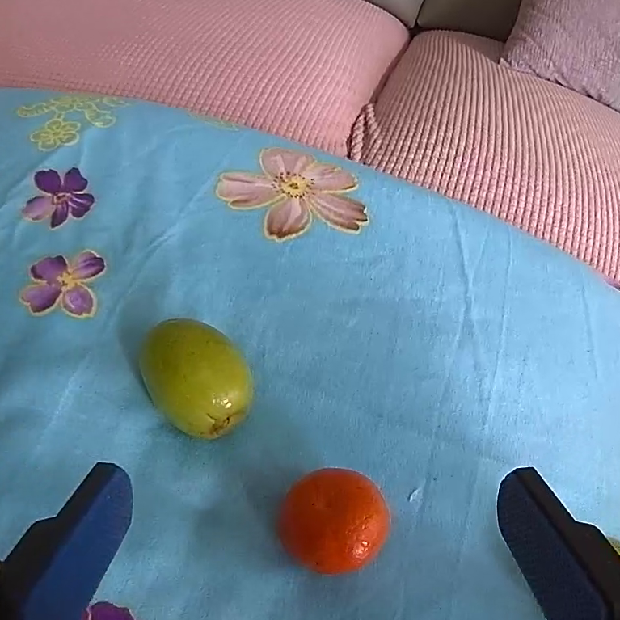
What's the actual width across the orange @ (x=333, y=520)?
4.0 cm
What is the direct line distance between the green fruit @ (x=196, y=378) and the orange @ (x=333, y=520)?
7.0 cm
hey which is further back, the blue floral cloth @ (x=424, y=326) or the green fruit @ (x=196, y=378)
the blue floral cloth
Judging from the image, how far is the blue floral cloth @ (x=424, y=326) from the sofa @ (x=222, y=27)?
40.5 cm
